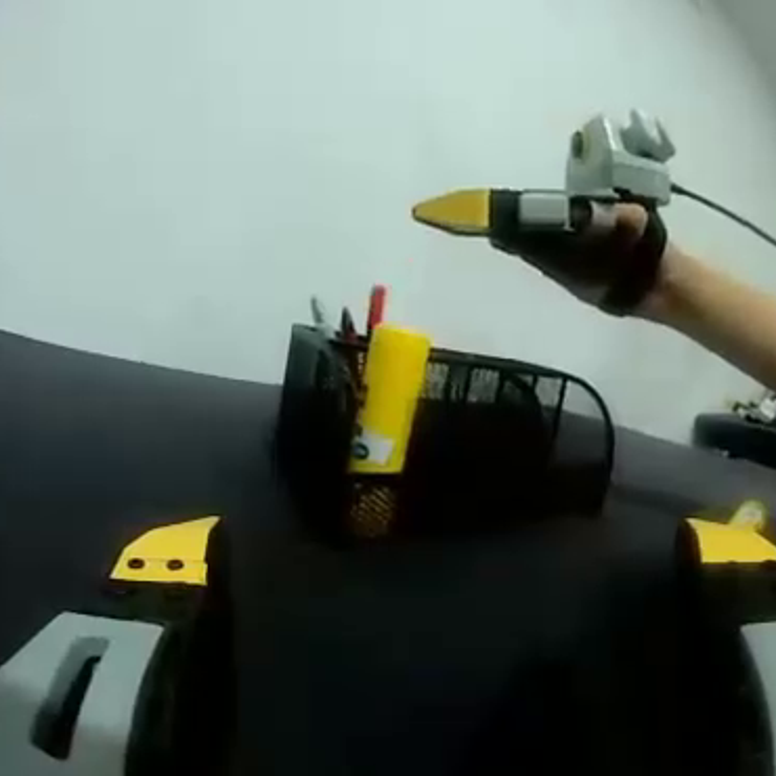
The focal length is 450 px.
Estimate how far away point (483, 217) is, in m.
0.274
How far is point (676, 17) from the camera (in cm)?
104.6
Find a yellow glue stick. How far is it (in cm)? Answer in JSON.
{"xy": [397, 351], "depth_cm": 21.4}
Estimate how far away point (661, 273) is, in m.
0.299
